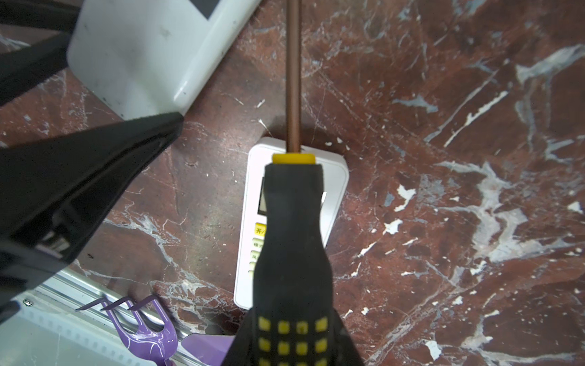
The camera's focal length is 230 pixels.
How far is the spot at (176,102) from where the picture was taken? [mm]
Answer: 111 millimeters.
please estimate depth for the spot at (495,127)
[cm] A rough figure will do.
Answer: 12 centimeters.
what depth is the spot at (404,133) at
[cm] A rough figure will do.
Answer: 12 centimeters.
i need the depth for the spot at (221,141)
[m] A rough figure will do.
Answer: 0.14 meters.
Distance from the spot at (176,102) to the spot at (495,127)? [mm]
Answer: 157 millimeters.
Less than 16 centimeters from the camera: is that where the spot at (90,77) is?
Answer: Yes.
